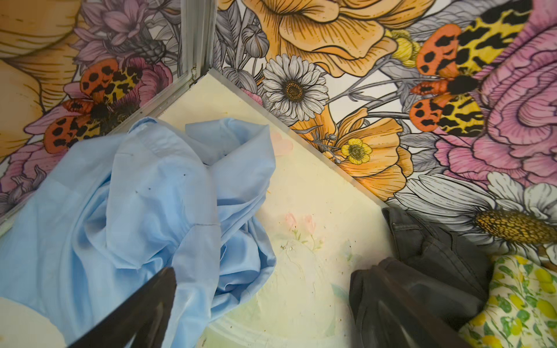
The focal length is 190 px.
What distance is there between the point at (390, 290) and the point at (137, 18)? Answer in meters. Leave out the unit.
0.354

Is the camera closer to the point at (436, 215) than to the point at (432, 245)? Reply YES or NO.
NO

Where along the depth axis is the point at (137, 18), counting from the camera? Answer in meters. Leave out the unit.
0.247

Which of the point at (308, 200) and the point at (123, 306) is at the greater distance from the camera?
point at (308, 200)

